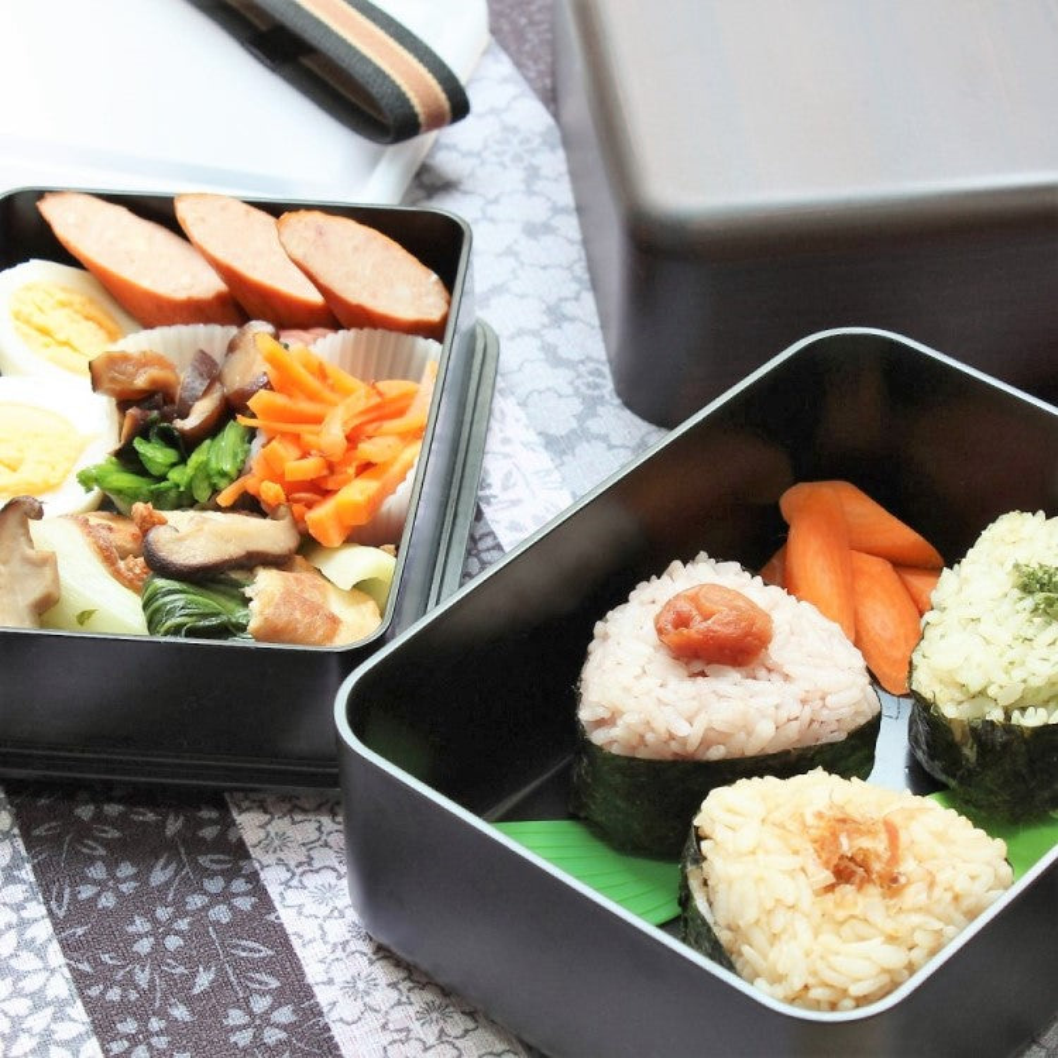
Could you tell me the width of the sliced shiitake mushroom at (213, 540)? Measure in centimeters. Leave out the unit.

1.3

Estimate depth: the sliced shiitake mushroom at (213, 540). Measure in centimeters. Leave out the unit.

49.3

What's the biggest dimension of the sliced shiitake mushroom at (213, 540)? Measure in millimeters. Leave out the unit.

32

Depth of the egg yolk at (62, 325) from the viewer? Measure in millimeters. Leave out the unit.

557

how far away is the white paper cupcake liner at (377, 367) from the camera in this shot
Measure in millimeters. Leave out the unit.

554

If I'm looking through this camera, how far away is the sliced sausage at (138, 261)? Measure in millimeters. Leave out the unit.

559

